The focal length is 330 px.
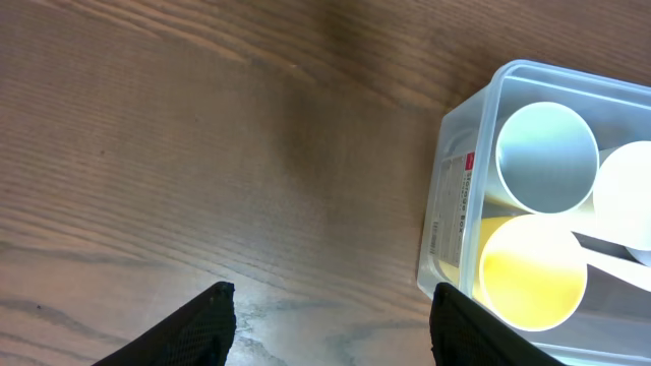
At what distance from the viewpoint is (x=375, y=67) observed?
11.73 inches

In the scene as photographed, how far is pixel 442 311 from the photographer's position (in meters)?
0.086

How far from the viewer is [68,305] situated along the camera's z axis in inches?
10.13

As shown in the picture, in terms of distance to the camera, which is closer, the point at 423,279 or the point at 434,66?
the point at 423,279

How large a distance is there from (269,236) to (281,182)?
4.7 cm

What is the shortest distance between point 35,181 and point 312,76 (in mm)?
239

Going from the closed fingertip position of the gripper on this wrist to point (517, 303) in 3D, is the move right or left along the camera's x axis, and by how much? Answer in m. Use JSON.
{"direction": "right", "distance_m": 0.128}

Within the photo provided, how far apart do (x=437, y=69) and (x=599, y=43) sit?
0.176 metres

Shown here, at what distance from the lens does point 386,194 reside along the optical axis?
0.295m

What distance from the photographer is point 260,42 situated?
0.285 meters

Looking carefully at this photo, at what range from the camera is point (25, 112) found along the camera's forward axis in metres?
0.259

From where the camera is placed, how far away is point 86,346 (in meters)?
0.258

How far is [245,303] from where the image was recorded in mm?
276

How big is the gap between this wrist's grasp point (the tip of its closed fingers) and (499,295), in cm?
18.9

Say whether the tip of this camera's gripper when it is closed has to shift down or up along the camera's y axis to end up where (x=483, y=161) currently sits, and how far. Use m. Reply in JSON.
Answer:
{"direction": "up", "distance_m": 0.047}

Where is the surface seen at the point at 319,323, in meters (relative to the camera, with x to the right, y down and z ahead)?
(-0.007, 0.120, 0.283)

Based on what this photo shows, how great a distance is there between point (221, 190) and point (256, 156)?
0.041 metres

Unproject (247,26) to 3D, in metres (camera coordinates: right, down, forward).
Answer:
(-0.069, -0.136, 0.284)

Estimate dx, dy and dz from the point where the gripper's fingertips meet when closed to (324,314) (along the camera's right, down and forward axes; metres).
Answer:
(-0.001, 0.079, 0.188)

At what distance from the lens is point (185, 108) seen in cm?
27.5

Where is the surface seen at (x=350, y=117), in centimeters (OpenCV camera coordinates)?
(2.0, -5.9, 29.3)

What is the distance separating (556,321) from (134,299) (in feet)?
0.992

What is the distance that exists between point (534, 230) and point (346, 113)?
0.170 meters
